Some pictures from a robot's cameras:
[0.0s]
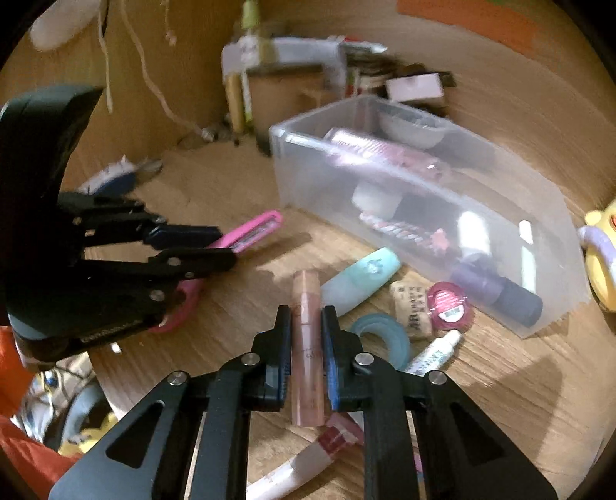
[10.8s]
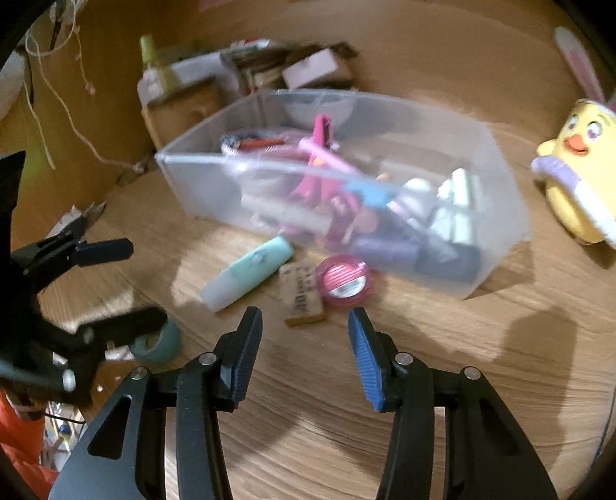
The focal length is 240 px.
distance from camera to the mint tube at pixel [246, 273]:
6 in
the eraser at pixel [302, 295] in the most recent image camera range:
6 in
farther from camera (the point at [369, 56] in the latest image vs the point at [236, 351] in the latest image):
The point at [369, 56] in the latest image
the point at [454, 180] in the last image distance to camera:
8 in
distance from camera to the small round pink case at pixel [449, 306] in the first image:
5 in
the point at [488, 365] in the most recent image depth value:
4 in
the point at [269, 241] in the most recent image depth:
7 in
